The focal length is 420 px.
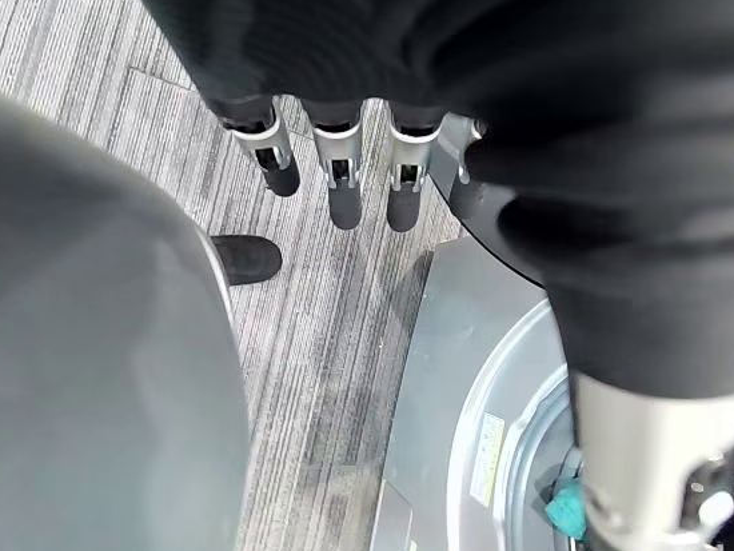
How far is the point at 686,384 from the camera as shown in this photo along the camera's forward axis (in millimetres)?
61

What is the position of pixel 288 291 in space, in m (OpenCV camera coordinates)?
(-0.105, 0.022, 0.564)

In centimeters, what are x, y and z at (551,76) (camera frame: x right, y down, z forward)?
(2.3, -2.5, 5.3)

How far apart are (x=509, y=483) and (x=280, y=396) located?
1.009 ft

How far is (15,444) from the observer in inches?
4.91

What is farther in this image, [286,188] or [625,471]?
[286,188]

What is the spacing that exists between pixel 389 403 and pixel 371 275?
0.190 m

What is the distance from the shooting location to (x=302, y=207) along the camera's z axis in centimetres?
57.2

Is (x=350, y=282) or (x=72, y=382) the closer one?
(x=72, y=382)

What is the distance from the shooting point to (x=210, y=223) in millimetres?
534

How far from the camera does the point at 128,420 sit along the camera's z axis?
0.519 ft

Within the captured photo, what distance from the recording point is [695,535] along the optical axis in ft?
0.247

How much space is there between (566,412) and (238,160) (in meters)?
0.474

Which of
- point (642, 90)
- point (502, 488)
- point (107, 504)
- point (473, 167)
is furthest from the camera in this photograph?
point (502, 488)

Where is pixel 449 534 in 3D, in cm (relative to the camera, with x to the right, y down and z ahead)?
(8.4, 26.5, 41.3)

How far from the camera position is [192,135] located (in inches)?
20.85

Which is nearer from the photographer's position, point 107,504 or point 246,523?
point 107,504

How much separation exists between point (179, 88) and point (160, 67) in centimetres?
3.0

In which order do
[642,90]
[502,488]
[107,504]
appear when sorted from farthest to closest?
[502,488], [107,504], [642,90]

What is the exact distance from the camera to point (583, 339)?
68 mm

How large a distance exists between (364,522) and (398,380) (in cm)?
20.7

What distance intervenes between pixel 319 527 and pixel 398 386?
221 millimetres

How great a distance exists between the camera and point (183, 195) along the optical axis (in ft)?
1.721
